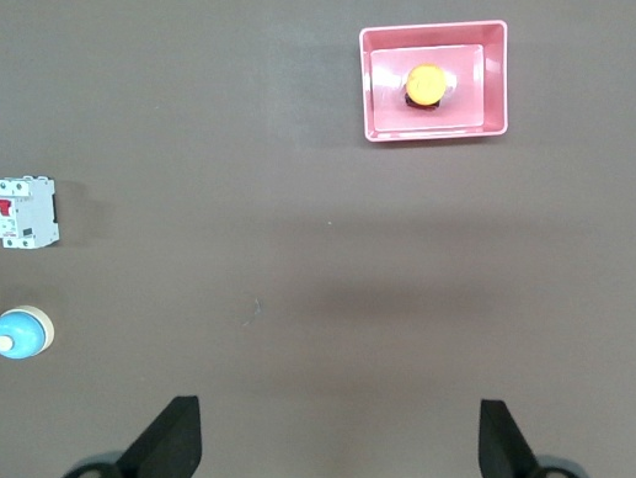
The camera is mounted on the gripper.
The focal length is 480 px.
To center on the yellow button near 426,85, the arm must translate right.
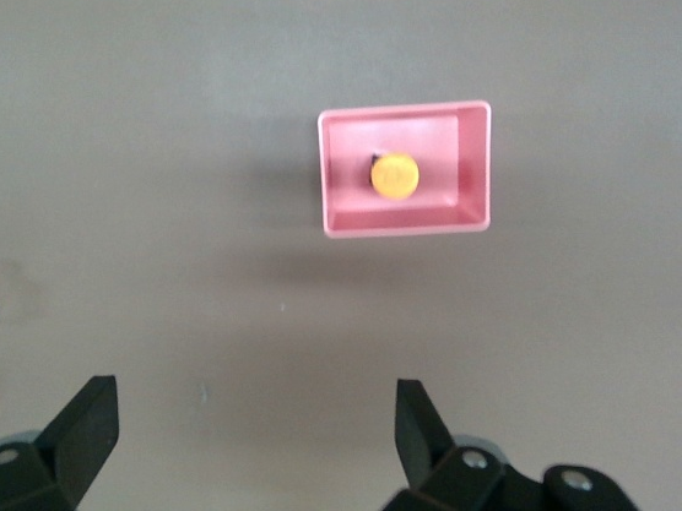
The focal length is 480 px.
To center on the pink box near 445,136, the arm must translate right.
